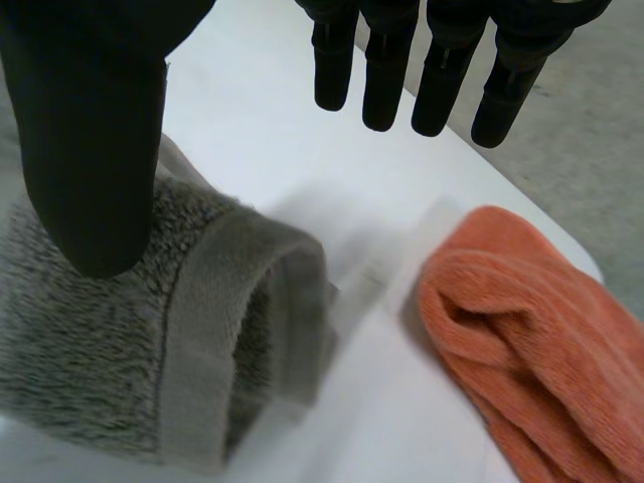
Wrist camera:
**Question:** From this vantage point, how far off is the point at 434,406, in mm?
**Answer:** 229 millimeters

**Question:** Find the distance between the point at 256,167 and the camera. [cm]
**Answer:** 27.8 centimeters

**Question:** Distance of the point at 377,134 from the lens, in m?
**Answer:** 0.421 meters

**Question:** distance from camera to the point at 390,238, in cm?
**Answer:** 30.9 centimeters

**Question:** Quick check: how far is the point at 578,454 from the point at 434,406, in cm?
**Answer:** 7.4 centimeters

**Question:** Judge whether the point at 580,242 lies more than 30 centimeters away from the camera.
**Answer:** yes

